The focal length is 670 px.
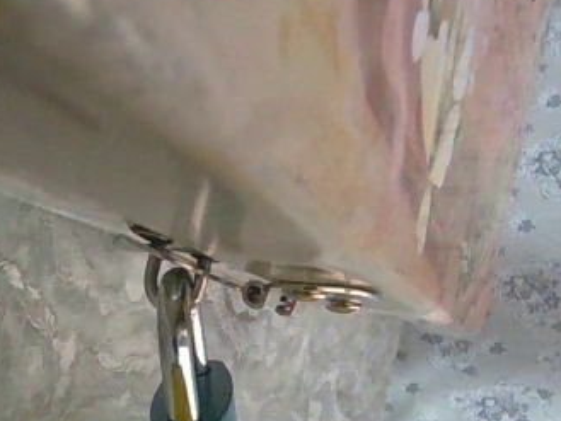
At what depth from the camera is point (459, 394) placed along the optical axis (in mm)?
655

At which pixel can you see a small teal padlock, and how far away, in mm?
(202,415), 89 mm

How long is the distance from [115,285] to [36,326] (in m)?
0.031

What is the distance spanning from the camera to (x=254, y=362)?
28.5 cm

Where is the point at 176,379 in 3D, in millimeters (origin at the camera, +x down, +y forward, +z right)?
(23, 89, -14)

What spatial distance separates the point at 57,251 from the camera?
0.152m

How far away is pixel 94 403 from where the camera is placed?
0.177 m

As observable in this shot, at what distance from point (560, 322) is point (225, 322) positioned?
473mm

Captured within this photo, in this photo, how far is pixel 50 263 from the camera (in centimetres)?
15.0

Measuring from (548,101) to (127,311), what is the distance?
1.851ft

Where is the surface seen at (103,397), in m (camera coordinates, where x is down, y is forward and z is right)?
(0.053, 0.181, -0.050)

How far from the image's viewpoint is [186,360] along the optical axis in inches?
3.56

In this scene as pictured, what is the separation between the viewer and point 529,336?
64.0 centimetres

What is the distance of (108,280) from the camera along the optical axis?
0.568 feet
